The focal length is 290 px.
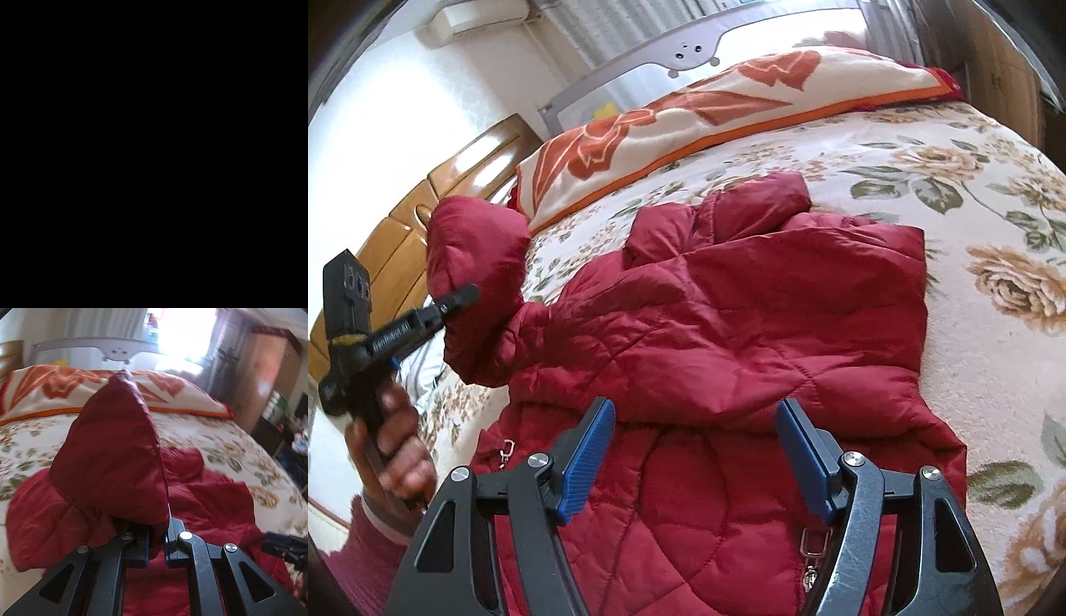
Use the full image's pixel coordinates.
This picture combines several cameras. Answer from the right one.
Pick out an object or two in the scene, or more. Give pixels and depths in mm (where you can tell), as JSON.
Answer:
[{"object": "grey bed rail", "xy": [687, 52]}, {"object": "red quilted jacket", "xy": [735, 331], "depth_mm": 210}, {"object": "flowered bedspread", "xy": [971, 237]}, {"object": "wooden headboard", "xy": [427, 200]}, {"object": "orange-and-cream flowered blanket", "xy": [711, 109], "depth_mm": 607}, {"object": "raised sleeve", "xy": [479, 266]}]

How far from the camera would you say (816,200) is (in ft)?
1.101

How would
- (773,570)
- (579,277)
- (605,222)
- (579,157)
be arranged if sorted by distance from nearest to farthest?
(773,570) < (579,277) < (605,222) < (579,157)

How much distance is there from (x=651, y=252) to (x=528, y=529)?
32.7cm

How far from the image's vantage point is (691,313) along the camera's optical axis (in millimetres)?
223

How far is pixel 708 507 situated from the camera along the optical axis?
0.150 meters

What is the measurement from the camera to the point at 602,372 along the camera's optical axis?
0.224m

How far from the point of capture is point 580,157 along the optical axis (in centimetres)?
77.0

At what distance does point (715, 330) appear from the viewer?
0.213 m

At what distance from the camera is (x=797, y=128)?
533mm

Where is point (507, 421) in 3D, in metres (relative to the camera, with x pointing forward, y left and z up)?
(0.280, 0.218, -0.112)

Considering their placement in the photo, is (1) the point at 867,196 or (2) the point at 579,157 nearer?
(1) the point at 867,196

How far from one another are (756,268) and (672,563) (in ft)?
0.696

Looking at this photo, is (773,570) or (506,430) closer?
(773,570)

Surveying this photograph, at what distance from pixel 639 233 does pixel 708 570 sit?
36.8cm

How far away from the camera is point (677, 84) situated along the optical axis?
0.992 metres

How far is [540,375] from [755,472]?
0.217m

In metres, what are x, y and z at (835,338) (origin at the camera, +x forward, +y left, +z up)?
(0.180, -0.096, -0.008)
